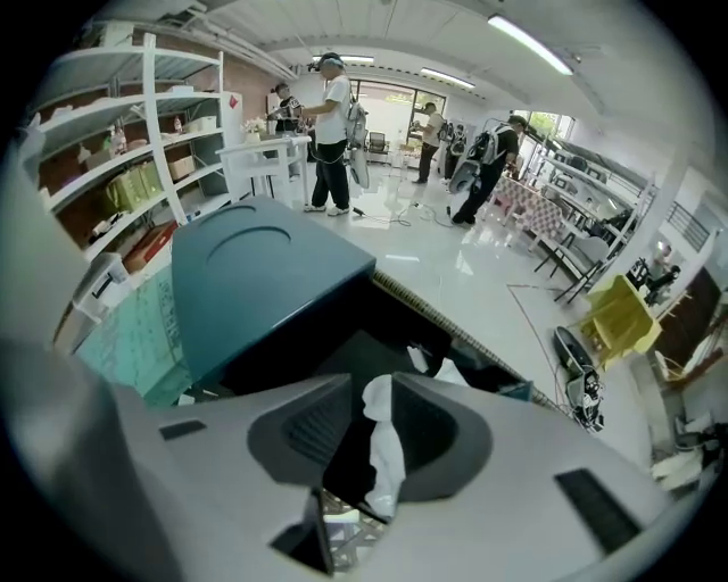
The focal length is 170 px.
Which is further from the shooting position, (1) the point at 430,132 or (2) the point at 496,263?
(1) the point at 430,132

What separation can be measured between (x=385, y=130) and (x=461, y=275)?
4.80m

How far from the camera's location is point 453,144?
3052mm

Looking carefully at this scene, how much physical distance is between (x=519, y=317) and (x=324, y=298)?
154.2cm

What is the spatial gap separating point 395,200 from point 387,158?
3131 mm

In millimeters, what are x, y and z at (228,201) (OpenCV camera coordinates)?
(-1737, -1057, 1599)

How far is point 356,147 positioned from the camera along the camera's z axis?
126.7 cm

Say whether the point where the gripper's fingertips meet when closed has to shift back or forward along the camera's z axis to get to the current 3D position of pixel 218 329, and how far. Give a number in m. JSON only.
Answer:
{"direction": "back", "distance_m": 0.024}

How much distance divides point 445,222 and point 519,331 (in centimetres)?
156.1

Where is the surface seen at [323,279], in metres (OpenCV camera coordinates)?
(-0.033, -0.007, 0.117)

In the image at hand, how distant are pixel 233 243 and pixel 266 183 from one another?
224.2 centimetres

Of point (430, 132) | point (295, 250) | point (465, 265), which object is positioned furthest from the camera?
point (430, 132)

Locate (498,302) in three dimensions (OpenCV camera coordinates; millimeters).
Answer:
(1001, 113, 1164)

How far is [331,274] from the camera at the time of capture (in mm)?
121

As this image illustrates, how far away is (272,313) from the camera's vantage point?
95 mm

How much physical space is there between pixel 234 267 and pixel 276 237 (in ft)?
0.17

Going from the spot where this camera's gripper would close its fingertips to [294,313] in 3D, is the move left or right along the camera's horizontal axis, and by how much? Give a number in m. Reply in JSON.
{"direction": "left", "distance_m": 0.039}

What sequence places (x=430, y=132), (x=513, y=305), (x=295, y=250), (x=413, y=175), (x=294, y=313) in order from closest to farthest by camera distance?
(x=294, y=313)
(x=295, y=250)
(x=513, y=305)
(x=430, y=132)
(x=413, y=175)

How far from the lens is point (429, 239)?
1.66 meters

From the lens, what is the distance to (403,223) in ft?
6.01

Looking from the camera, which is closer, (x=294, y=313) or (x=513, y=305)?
(x=294, y=313)

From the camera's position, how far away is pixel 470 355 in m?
0.13

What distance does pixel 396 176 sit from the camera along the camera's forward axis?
3.49 meters

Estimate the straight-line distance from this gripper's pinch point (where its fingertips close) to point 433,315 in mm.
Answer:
80

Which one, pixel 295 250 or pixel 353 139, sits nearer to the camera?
pixel 295 250

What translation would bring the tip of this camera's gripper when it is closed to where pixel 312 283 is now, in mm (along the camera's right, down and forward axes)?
(-33, -56, 7)

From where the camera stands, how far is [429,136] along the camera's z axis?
2364 mm
